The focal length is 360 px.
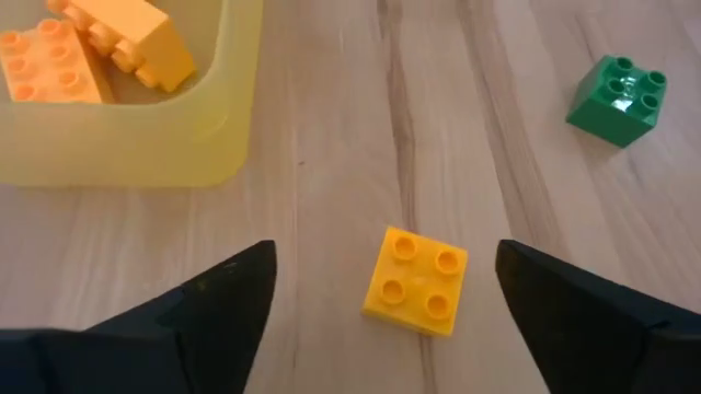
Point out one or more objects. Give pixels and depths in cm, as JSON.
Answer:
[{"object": "small yellow block", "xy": [416, 278], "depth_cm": 13.4}, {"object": "green block", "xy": [616, 101], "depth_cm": 16.3}]

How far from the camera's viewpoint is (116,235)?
14.7 centimetres

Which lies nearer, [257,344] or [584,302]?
[584,302]

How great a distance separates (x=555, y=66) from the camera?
0.648ft

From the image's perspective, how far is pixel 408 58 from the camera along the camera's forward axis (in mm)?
194

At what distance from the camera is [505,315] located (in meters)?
0.14

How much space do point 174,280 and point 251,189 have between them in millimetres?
48

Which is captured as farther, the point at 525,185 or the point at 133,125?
the point at 525,185

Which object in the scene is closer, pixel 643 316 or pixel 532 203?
pixel 643 316

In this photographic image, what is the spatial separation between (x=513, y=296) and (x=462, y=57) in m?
0.15

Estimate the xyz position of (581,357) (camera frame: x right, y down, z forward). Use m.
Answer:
(0.047, 0.032, 0.073)

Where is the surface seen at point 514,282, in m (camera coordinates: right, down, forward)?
(0.044, 0.022, 0.096)

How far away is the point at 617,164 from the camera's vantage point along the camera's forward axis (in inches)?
6.88

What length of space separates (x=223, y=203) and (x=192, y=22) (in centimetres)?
11.3

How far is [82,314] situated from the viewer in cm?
13.5

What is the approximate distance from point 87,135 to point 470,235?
0.484 feet

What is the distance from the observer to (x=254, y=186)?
6.26 inches

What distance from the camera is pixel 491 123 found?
180mm
